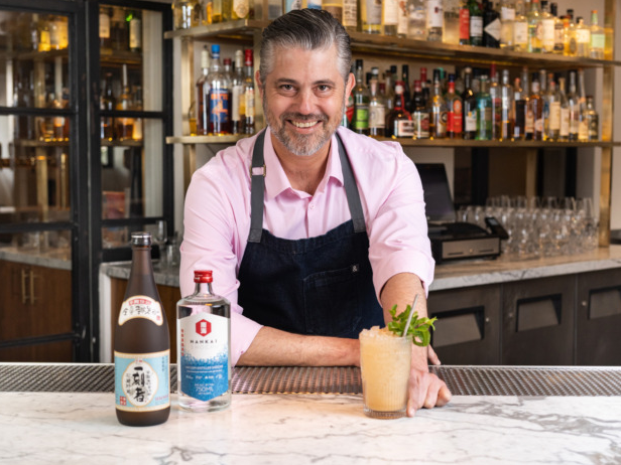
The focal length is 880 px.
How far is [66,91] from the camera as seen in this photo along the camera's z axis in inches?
142

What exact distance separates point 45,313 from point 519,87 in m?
2.49

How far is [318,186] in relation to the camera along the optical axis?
2.29 m

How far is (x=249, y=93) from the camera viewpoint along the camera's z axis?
11.4 feet

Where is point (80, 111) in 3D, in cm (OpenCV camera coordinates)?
(-95, -50, 363)

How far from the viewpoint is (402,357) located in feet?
4.60

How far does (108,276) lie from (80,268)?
0.12m

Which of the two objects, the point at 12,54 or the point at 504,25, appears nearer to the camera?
the point at 12,54

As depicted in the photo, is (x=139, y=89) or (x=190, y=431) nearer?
(x=190, y=431)

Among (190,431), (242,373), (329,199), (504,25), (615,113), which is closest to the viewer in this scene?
(190,431)

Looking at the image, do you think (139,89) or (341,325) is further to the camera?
(139,89)

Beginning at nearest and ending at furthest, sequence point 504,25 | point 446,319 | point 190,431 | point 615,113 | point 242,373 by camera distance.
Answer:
1. point 190,431
2. point 242,373
3. point 446,319
4. point 504,25
5. point 615,113

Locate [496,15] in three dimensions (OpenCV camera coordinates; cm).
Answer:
(87, -102, 413)

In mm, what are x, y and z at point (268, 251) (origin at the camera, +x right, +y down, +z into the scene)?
(-108, 48, 2265)

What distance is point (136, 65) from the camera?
383cm

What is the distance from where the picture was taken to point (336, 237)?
229 cm

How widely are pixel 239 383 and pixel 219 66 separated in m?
2.19

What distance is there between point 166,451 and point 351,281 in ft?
3.81

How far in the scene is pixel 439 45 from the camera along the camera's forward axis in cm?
383

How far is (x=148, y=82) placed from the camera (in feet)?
12.7

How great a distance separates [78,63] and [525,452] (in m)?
2.88

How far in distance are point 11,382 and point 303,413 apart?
0.59 m

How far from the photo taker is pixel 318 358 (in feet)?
6.14
